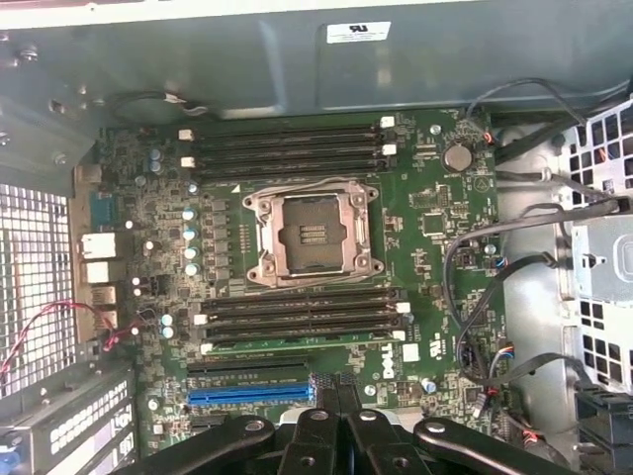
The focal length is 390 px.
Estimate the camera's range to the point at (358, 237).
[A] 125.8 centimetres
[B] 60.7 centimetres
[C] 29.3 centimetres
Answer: [C] 29.3 centimetres
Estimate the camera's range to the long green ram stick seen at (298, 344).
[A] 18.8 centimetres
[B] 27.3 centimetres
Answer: [B] 27.3 centimetres
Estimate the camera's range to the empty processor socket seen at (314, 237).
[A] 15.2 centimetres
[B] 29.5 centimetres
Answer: [B] 29.5 centimetres
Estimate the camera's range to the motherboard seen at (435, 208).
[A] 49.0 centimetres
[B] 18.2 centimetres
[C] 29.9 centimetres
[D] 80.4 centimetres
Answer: [C] 29.9 centimetres
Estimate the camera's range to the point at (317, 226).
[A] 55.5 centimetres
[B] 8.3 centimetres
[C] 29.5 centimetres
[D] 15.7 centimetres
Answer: [C] 29.5 centimetres
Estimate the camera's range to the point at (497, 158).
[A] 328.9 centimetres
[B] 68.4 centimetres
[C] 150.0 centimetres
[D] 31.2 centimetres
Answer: [D] 31.2 centimetres
